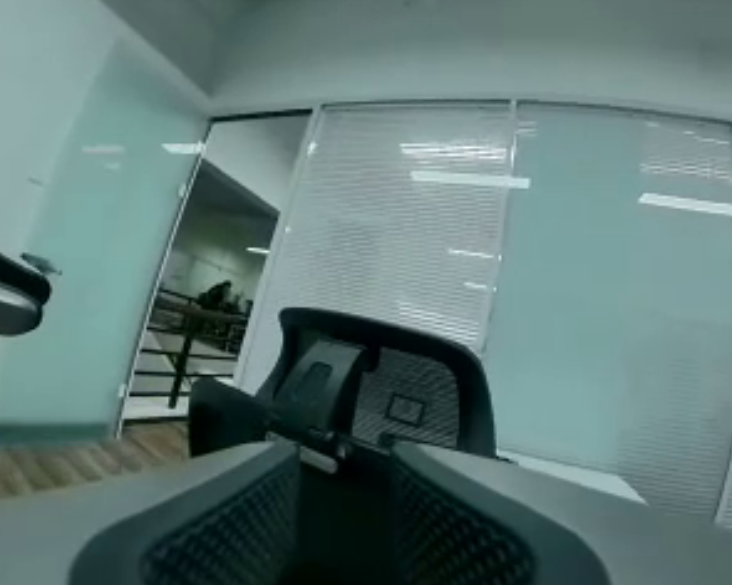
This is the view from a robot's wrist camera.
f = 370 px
Looking at this photo, what's the depth of the surface at column 571, row 60, in metres?
1.60 m
What is the depth value of the surface at column 256, row 340, in metres?
1.93 m
Checking: how far is the surface at column 497, row 239 from my camera right now, in metres?
1.60 m
Estimate depth: the surface at column 95, row 261. Use metres.
1.90 m
